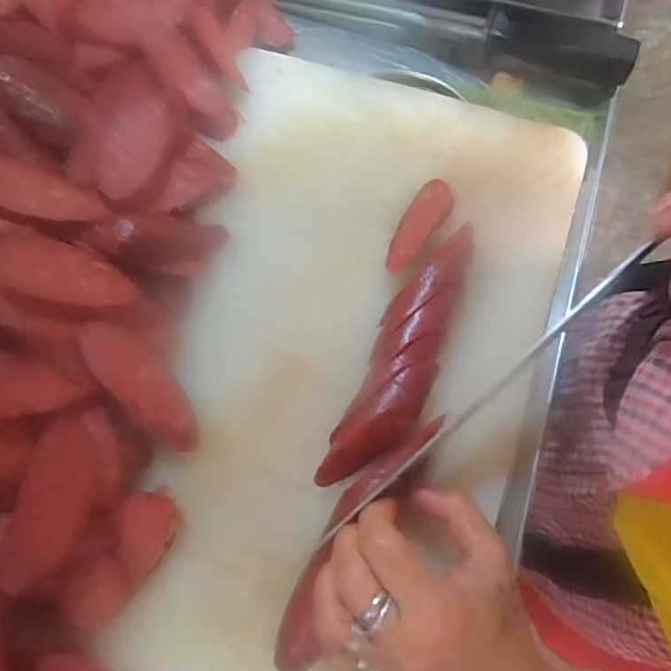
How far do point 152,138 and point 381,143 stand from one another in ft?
0.550

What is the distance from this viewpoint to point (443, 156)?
1.305 feet

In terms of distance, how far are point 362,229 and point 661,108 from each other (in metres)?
1.632

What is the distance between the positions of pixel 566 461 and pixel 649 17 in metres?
1.973

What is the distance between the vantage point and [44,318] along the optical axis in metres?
0.311

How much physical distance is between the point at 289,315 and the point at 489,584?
200 millimetres

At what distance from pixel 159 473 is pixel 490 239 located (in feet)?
0.892

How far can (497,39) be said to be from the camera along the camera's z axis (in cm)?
43.3

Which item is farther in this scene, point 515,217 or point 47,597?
point 515,217

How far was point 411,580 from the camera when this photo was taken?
24.1cm

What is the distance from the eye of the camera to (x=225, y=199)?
389mm

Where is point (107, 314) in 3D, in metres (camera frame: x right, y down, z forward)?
(-0.141, -0.014, 0.328)

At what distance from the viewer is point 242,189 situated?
393 millimetres

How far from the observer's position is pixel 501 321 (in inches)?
14.21

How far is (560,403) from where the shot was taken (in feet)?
1.221

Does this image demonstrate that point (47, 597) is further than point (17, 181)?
No

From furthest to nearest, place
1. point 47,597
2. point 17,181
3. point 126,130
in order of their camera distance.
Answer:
point 126,130 > point 17,181 > point 47,597

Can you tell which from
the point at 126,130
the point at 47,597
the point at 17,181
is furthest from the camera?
the point at 126,130

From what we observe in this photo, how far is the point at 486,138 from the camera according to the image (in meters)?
0.406

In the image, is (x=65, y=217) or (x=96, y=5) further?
(x=96, y=5)

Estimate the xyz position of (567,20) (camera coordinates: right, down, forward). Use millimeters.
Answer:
(194, -262, 437)

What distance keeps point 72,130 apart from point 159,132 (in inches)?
2.20

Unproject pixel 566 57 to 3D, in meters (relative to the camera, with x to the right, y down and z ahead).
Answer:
(0.189, -0.227, 0.429)
